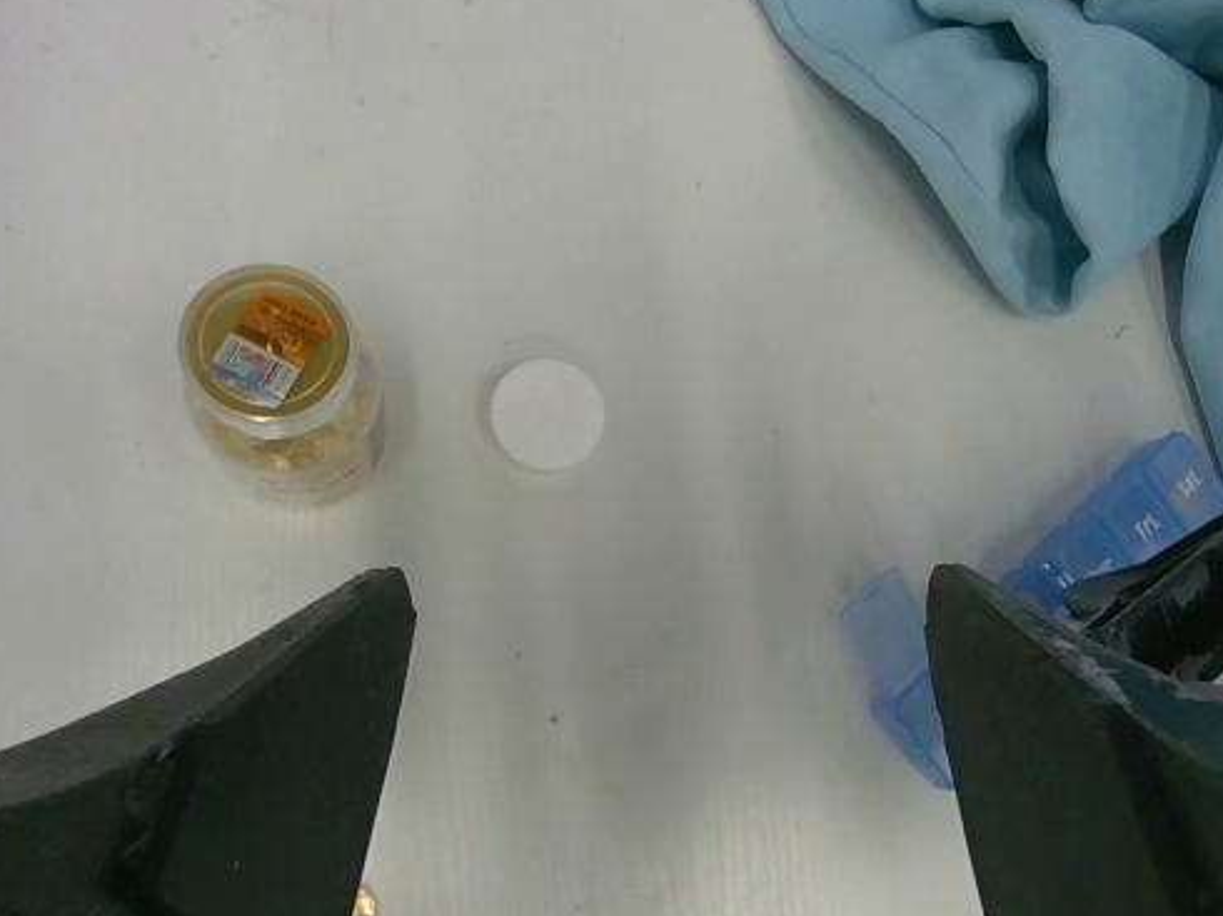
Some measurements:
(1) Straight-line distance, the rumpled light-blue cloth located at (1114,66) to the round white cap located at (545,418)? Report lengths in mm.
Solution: Around 258 mm, point to point.
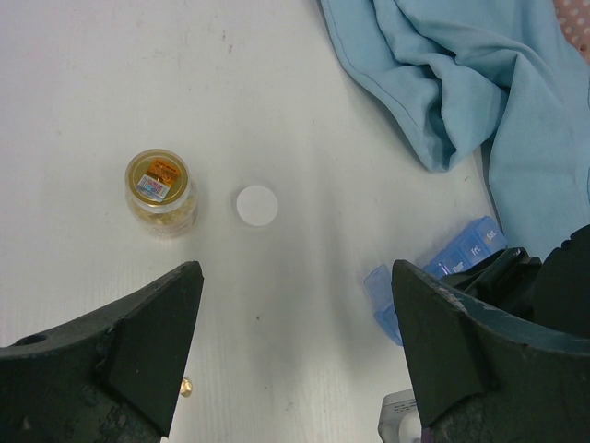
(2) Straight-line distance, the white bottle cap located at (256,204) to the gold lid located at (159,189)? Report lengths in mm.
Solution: Around 123 mm, point to point.
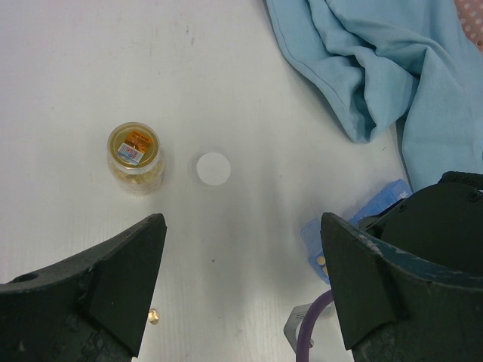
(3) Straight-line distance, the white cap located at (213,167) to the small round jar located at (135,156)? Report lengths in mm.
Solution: Around 122 mm, point to point.
